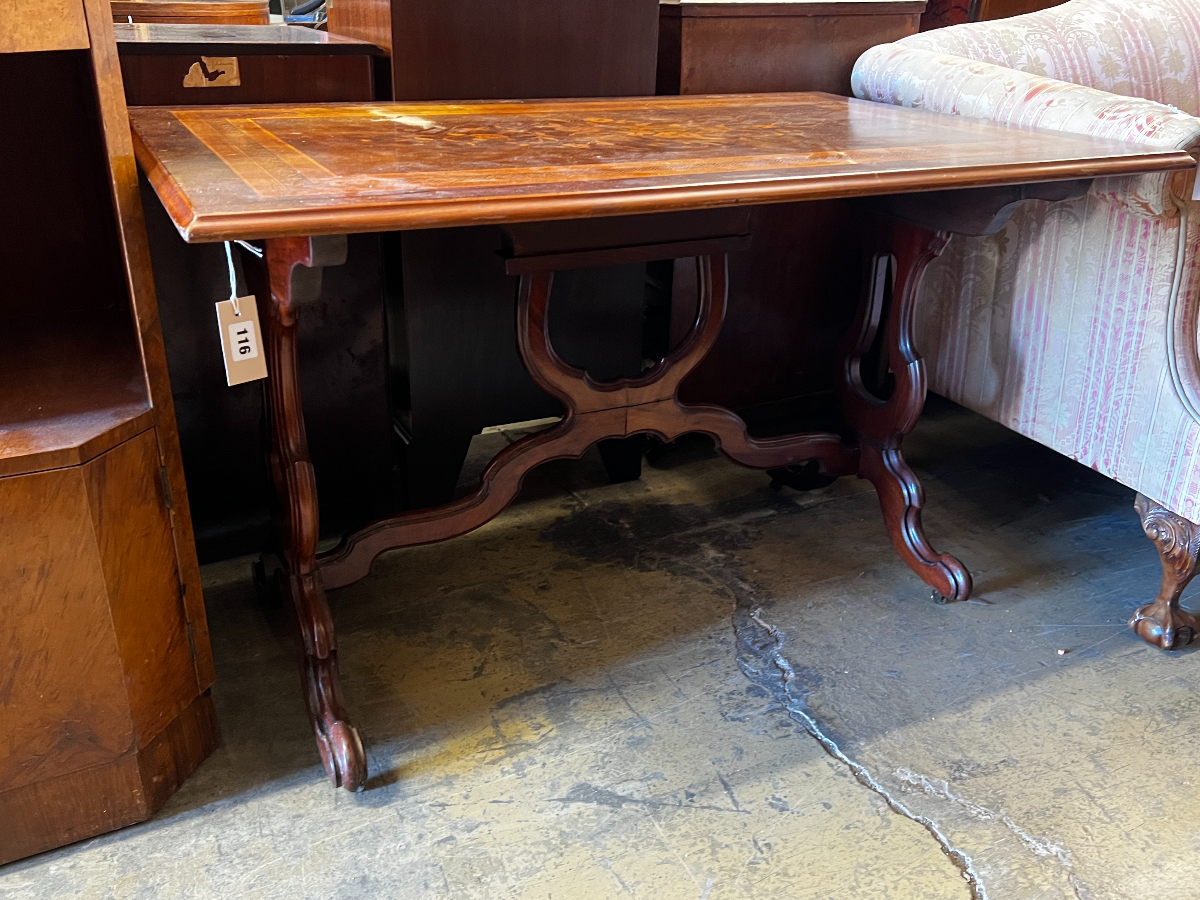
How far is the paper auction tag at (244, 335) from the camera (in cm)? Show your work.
Edges: (237, 299), (250, 381)
True size ≈ 10.9 cm
Size in pixels = √((250 − 237)² + (381 − 299)²) = 83 px
Focal length ≈ 1050 px
Depth = focal length × true size / size in pixels = 1050 × 10.9 / 83 = 137.9 cm
